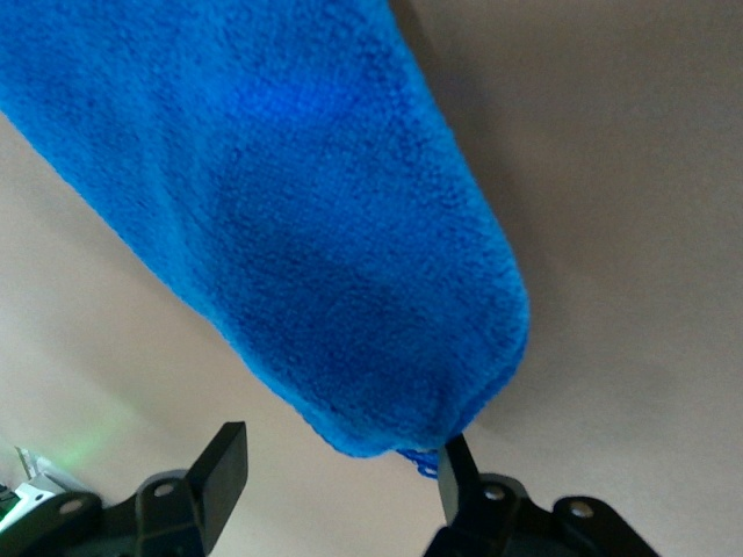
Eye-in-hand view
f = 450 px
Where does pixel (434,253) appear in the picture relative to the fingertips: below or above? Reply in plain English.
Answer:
Pixel (434,253) appears above the fingertips in the picture.
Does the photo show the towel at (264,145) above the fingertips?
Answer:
Yes.
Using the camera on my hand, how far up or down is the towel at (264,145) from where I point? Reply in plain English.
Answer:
Target offset 9.7 centimeters up.
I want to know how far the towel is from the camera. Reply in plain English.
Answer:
The camera is 10.1 centimeters from the towel.
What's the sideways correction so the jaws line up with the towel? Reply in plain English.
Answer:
Looks like 1.4 centimeters left.
